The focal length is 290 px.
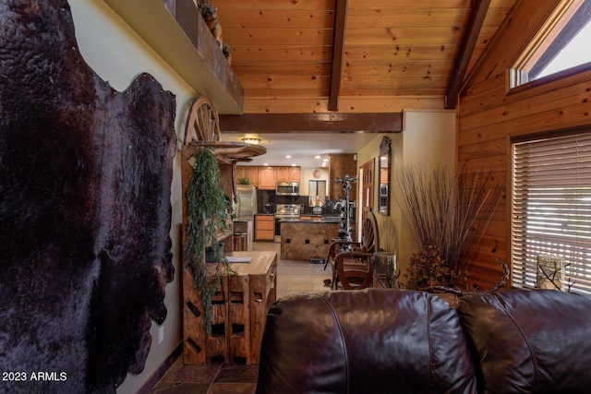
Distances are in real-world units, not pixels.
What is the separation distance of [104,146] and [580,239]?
3.13 metres

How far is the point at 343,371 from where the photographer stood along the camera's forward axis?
3.18 ft

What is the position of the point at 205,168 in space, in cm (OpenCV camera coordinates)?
(-67, -21, 211)

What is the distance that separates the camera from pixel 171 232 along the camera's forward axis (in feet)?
7.13

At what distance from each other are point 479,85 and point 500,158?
0.79 meters

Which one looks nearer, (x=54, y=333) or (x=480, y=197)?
(x=54, y=333)

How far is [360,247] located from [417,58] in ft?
8.51

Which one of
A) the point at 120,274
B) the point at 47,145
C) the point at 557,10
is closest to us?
the point at 47,145

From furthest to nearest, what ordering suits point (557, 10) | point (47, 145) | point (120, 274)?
point (557, 10) → point (120, 274) → point (47, 145)

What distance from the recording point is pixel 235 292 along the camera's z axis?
225 centimetres

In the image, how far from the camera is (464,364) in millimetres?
1055

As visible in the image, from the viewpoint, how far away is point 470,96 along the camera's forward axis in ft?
9.62

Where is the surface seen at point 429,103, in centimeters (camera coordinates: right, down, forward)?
(150, -104, 319)

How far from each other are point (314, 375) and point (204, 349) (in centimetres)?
163

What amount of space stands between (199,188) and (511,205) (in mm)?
2632

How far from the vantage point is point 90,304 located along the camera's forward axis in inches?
51.4

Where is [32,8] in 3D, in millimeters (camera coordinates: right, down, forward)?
(-923, -662, 1002)

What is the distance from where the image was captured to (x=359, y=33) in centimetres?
266

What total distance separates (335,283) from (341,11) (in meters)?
2.68

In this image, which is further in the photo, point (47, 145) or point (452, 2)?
point (452, 2)

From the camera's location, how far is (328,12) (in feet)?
8.07

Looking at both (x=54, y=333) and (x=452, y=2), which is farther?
(x=452, y=2)

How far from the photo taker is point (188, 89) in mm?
2461
